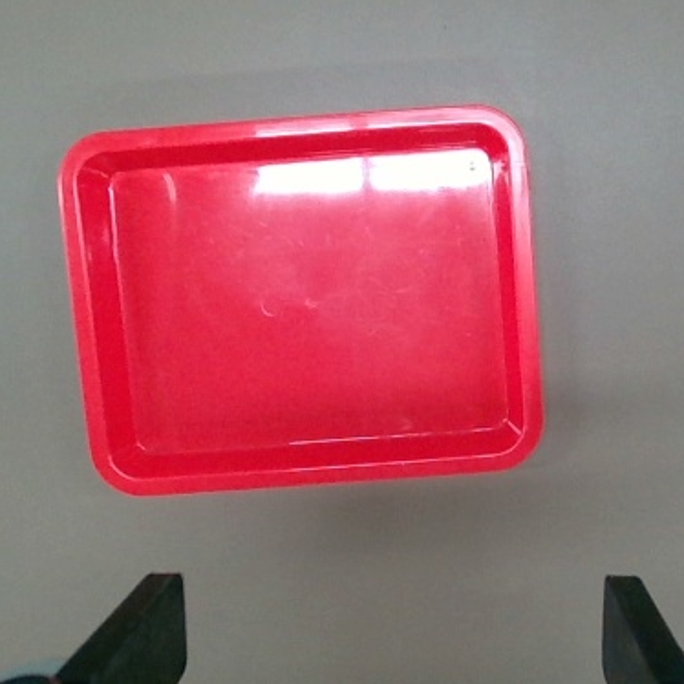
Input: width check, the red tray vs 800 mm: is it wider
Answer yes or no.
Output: no
